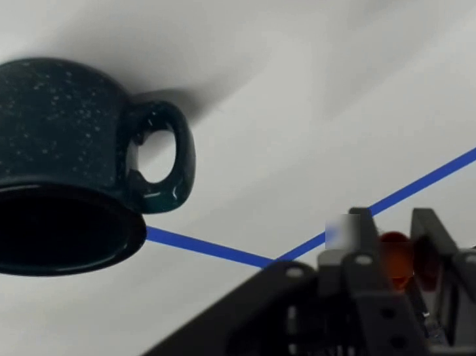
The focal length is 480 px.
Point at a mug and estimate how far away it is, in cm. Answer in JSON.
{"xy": [52, 195], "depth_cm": 23.8}
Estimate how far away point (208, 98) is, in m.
0.338
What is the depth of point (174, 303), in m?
0.656
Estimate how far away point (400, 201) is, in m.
0.533
